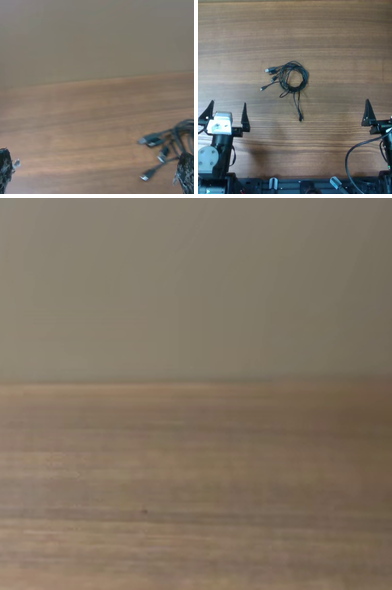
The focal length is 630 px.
Operator: Range to the spot at pixel column 367, row 317?
Robot: 0.609 metres
Operator: What's the camera depth reading for the plain beige wall at pixel column 148, row 204?
Robot: 0.564 metres
Operator: Guess how far the spot at pixel column 86, row 516 is from the lens.
Robot: 0.432 metres
Operator: Estimate the distance from the camera to the spot at pixel column 164, row 555.
Robot: 0.394 metres
